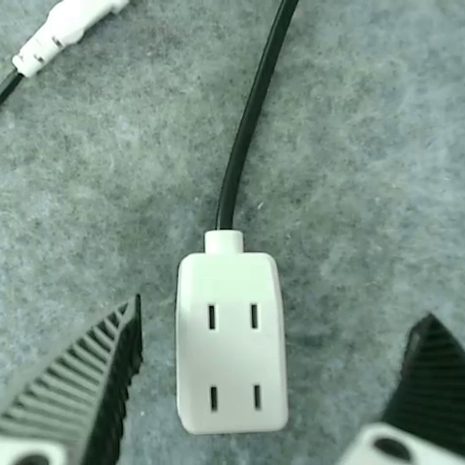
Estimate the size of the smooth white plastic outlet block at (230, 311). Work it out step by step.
Real span ≈ 5.0 cm
Endpoints: (229, 230), (232, 432)
Apparent span = √((232 - 229)² + (432 - 230)²) = 202 px
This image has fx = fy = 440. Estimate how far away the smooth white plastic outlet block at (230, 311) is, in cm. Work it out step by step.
Depth = focal length · real span / apparent span = 440 · 5.0 / 202 = 10.9 cm
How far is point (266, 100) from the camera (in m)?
0.127
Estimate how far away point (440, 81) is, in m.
0.125
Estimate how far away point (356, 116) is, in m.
0.128
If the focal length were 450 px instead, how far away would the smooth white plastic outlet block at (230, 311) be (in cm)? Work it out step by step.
Depth = focal length · real span / apparent span = 450 · 5.0 / 202 = 11.1 cm
